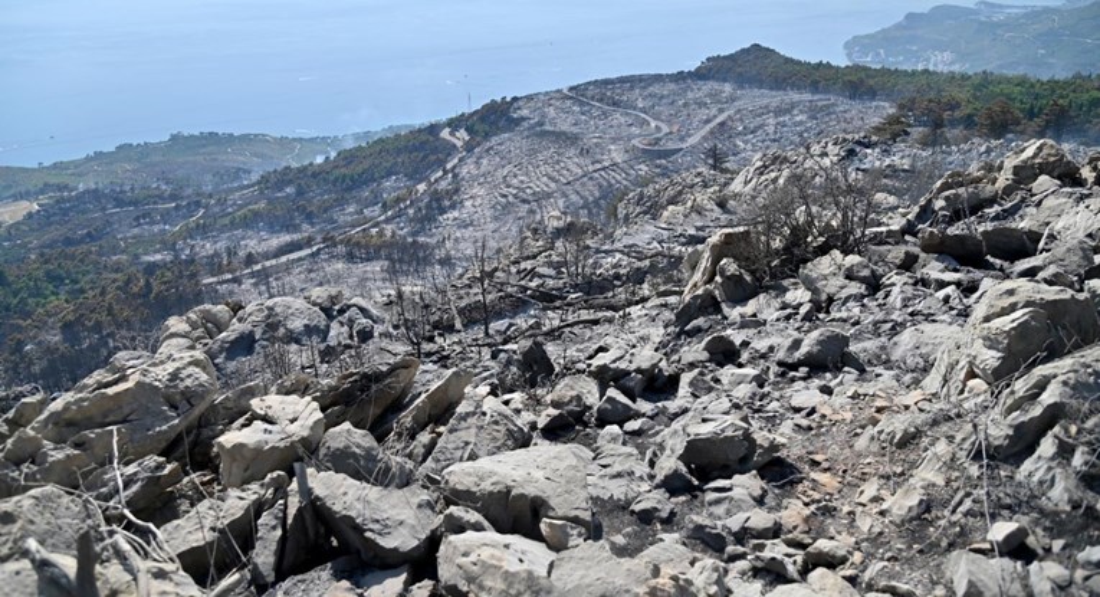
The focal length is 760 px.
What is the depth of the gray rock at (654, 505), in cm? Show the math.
Edges: (628, 509), (675, 509)
Actual size ≈ 25.1 cm
Size in pixels = 675 - 628 = 47 px
Depth = focal length * actual size / size in pixels = 760 * 25.1 / 47 = 405.9 cm
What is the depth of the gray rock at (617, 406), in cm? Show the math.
Edges: (595, 409), (639, 409)
Actual size ≈ 33.2 cm
Size in pixels = 639 - 595 = 44 px
Depth = focal length * actual size / size in pixels = 760 * 33.2 / 44 = 573.5 cm
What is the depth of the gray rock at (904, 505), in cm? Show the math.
Edges: (890, 520), (923, 488)
Actual size ≈ 22.0 cm
Size in pixels = sqrt((923 - 890)^2 + (520 - 488)^2) = 46 px
Depth = focal length * actual size / size in pixels = 760 * 22.0 / 46 = 363.5 cm
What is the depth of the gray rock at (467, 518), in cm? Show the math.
Edges: (440, 530), (492, 526)
Actual size ≈ 25.3 cm
Size in pixels = sqrt((492 - 440)^2 + (530 - 526)^2) = 52 px
Depth = focal length * actual size / size in pixels = 760 * 25.3 / 52 = 369.8 cm
